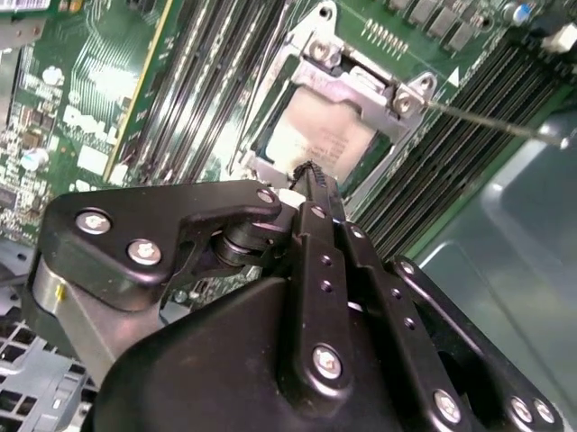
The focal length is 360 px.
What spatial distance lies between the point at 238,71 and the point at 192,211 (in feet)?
0.30

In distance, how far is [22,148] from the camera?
0.18 metres

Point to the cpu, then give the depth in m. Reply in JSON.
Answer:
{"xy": [317, 134], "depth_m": 0.170}

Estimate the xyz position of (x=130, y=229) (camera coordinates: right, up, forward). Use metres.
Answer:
(-0.034, -0.003, 0.077)

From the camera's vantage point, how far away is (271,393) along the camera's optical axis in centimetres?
6.3

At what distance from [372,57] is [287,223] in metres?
0.09

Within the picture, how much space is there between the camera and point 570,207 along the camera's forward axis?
15.0cm

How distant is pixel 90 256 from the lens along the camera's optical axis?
2.64 inches

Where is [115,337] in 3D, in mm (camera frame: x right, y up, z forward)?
(-32, -23, 67)

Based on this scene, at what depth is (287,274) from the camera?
0.10 m

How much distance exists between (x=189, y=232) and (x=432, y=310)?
0.08m

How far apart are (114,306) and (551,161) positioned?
192 millimetres

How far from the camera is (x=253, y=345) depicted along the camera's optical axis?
0.07 m

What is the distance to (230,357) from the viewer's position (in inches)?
2.57

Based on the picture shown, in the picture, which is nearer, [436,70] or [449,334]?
[449,334]

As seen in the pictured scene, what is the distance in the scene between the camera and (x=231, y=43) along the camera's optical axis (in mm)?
154

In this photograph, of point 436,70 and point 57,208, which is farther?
point 436,70

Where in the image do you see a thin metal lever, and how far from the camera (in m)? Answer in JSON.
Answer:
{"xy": [491, 121], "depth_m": 0.172}

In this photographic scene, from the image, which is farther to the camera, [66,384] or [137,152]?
[66,384]
